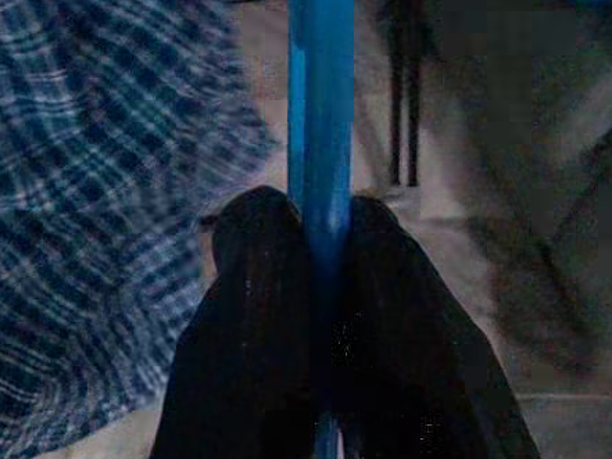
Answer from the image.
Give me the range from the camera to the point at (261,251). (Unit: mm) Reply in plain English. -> The point at (261,251) sits 71 mm from the camera.
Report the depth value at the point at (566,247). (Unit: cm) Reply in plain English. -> The point at (566,247) sits 77.6 cm from the camera.
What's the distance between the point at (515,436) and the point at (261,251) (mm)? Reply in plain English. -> The distance from the point at (515,436) to the point at (261,251) is 35 mm.
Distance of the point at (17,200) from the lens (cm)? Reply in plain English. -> Relative to the camera, the point at (17,200) sits at a depth of 22.6 cm.
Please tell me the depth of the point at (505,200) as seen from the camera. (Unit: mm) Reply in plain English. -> The range from the camera to the point at (505,200) is 930 mm.
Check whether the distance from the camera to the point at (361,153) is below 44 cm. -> no
